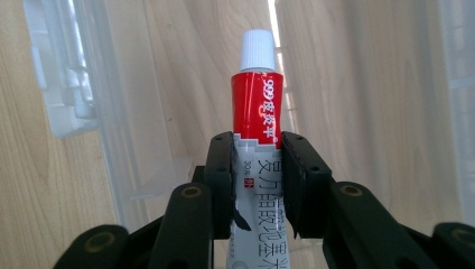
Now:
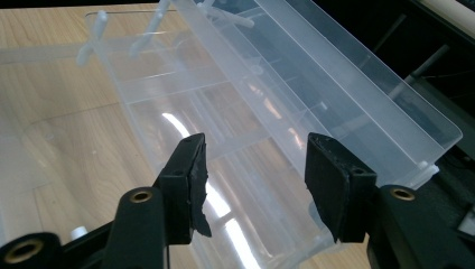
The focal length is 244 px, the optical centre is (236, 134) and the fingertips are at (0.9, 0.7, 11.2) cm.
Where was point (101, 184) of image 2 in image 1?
[232, 17]
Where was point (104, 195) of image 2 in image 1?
[233, 37]
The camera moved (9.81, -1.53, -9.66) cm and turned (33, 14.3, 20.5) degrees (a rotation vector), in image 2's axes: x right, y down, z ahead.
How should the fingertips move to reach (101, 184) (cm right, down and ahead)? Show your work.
In image 1: (232, 17)
Lens distortion: small
Without the rotation = (232, 17) rotated by (-33, -14.3, -20.5) degrees = (157, 181)
Disparity in x = 157 - 101 = 56 px
Pixels from centre = 157 - 236 = -79 px
Depth = (focal length * move right - pixels from centre * move ahead) / disparity = (244 * 9.81 - (-79) * (-9.66)) / 56 = (2393.64 - 763.14) / 56 = 1630.5 / 56 = 29.1 cm
Right of the camera ~ -16.3 cm
Down from the camera ~ 6.0 cm
From the fingertips = (right, down, depth) - fingertips = (-16.3, 6.0, 29.1) - (0.9, 0.7, 11.2) = (-17.2, 5.3, 17.9) cm
If I closed now, would that point be between the fingertips? no
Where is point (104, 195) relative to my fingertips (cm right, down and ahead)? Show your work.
In image 1: (233, 37)
Lens distortion: small
Without the rotation = (233, 37) rotated by (-33, -14.3, -20.5) degrees = (163, 198)
Disparity in x = 163 - 104 = 59 px
Pixels from centre = 163 - 236 = -73 px
Depth = (focal length * move right - pixels from centre * move ahead) / disparity = (244 * 9.81 - (-73) * (-9.66)) / 59 = (2393.64 - 705.18) / 59 = 1688.46 / 59 = 28.6 cm
Right of the camera ~ -15.7 cm
Down from the camera ~ 7.2 cm
From the fingertips = (right, down, depth) - fingertips = (-15.7, 7.2, 28.6) - (0.9, 0.7, 11.2) = (-16.6, 6.5, 17.4) cm
If I closed now, would that point be between the fingertips? no
